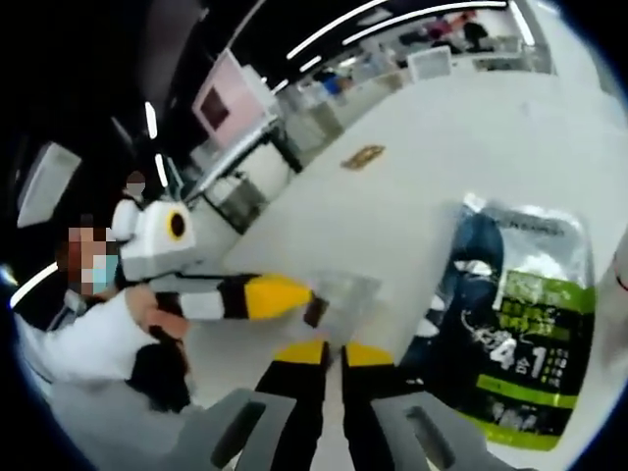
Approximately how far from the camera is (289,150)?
64.4cm

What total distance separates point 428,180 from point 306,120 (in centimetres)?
349.7

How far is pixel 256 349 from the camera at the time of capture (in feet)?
0.537

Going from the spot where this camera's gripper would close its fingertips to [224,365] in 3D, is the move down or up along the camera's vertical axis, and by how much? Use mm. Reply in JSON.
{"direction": "down", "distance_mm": 69}

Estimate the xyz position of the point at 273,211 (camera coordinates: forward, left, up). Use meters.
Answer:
(0.359, 0.095, 0.059)

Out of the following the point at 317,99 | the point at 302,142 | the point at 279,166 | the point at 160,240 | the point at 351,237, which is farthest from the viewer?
the point at 302,142

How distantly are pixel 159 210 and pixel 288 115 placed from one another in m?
3.687

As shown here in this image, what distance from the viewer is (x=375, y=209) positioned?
20.6 cm

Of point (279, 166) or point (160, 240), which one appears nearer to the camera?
point (160, 240)

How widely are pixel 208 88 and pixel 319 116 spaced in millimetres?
2938

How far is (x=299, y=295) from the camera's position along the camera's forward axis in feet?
0.469

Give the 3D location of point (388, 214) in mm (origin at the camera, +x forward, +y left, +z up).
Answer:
(191, -58, 29)

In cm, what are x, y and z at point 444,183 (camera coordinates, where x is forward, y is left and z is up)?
(17.5, -11.5, 6.0)

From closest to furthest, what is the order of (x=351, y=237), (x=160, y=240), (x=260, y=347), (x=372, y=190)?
(x=160, y=240) < (x=260, y=347) < (x=351, y=237) < (x=372, y=190)

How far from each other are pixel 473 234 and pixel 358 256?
0.096 meters

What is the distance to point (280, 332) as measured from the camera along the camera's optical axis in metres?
0.164

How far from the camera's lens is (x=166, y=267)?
0.139 meters

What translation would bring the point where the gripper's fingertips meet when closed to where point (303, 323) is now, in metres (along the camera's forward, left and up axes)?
(0.030, 0.030, -0.008)

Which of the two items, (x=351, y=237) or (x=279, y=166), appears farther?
(x=279, y=166)

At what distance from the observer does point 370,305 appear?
13.8cm

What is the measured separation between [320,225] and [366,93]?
2543 millimetres

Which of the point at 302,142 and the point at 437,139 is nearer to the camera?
the point at 437,139

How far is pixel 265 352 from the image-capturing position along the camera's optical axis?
0.157 meters

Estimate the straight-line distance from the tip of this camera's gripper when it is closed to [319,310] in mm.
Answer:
25

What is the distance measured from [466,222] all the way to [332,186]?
203 millimetres

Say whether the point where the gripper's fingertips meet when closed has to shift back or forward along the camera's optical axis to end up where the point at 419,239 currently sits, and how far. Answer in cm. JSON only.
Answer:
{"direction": "forward", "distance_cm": 2.4}

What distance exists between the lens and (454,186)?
0.540 feet
